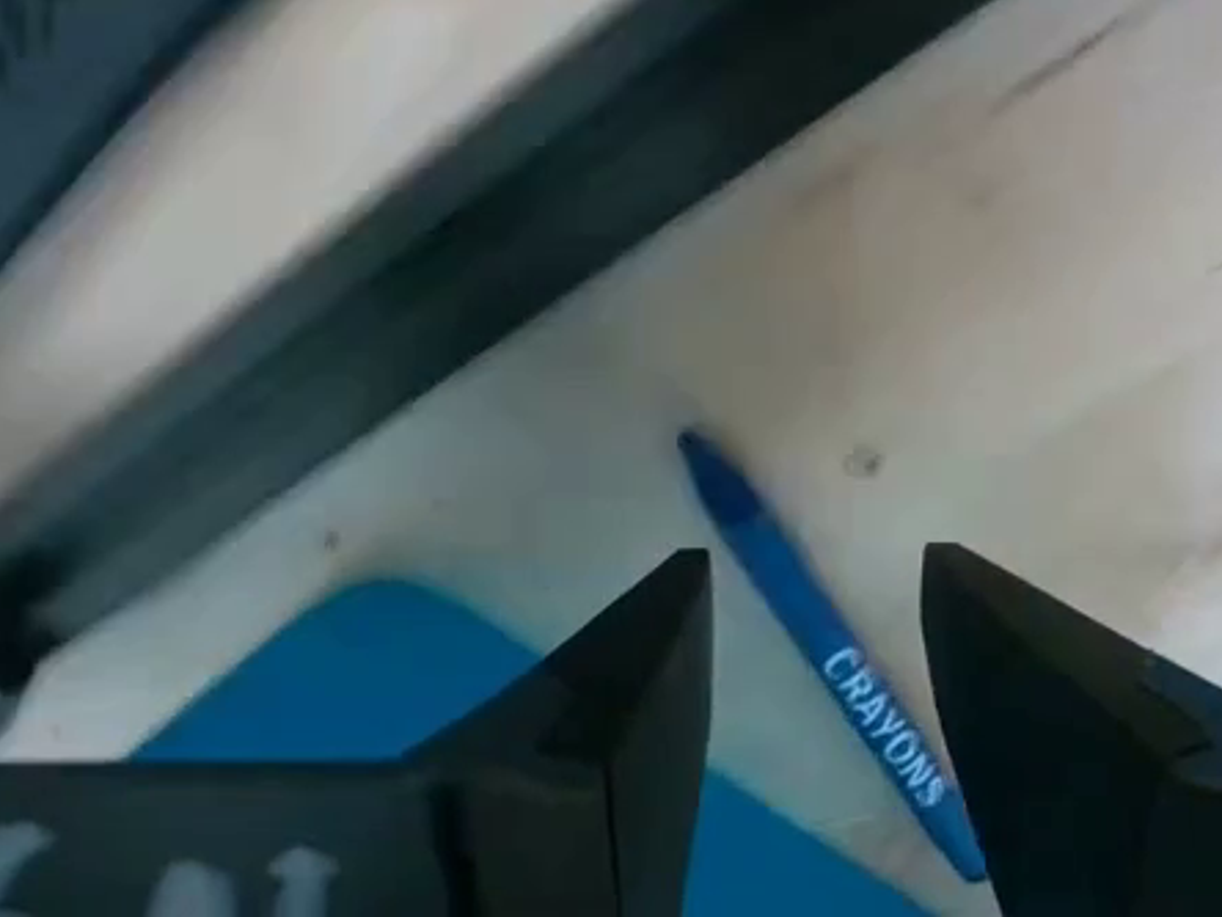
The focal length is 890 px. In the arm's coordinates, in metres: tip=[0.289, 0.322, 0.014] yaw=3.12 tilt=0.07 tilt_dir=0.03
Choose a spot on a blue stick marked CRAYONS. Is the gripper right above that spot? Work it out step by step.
Blue stick marked CRAYONS: pixel (788, 601)
Spot straight below the gripper: (811, 544)
Error right in the image: about -0.003 m
Error up in the image: about -0.008 m
Image right, in the arm's axes = (cos(yaw), sin(yaw)) = (cos(3.12), sin(3.12)) = (-1.000, 0.022)
Image up, in the arm's axes = (-sin(yaw), cos(yaw)) = (-0.022, -1.000)
Move = error right * image right + error up * image up = -0.003 * (-1.000, 0.022) + (-0.008) * (-0.022, -1.000) = (0.003, 0.008) m
New position = tip + move = (0.289, 0.322) + (0.003, 0.008) = (0.292, 0.330) m
Length of the move = sqrt(0.003^2 + 0.008^2) = 0.009 m
Lined up (within 0.02 m)? 0.009 < 0.02, so yes
